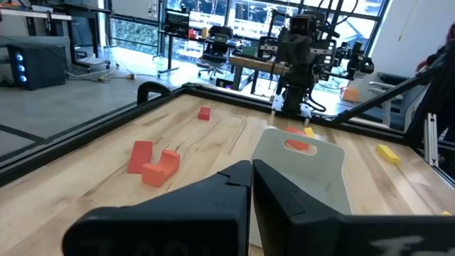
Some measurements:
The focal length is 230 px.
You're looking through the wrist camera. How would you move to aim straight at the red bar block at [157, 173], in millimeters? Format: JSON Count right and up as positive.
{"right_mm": -117, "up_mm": -120}
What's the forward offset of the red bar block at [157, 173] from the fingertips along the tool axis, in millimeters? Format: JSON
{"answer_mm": 198}
